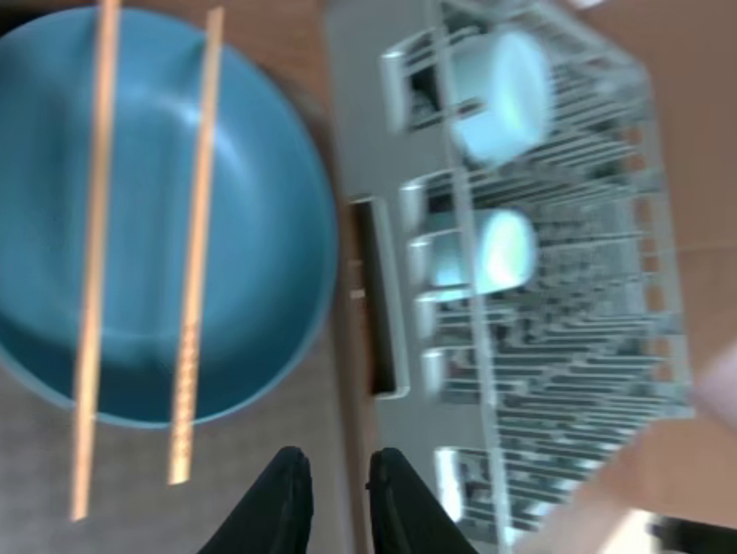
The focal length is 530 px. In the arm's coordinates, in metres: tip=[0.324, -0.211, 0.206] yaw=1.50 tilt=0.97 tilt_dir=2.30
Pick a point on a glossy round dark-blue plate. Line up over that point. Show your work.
Glossy round dark-blue plate: pixel (8, 155)
Going straight down, the gripper lands at: (12, 414)
Gap right in the image: about -0.016 m
Gap up in the image: about 0.118 m
Image right, in the arm's axes = (cos(yaw), sin(yaw)) = (cos(1.50), sin(1.50)) = (0.071, 0.997)
Image up, in the arm's axes = (-sin(yaw), cos(yaw)) = (-0.997, 0.071)
Move = gap right * image right + gap up * image up = -0.016 * (0.071, 0.997) + 0.118 * (-0.997, 0.071) = (-0.119, -0.008) m
New position = tip + move = (0.324, -0.211) + (-0.119, -0.008) = (0.205, -0.219) m
Distance to move = sqrt((-0.119)^2 + (-0.008)^2) = 0.119 m
Lined up to begin with (within 0.02 m)? 0.119 >= 0.02, so no
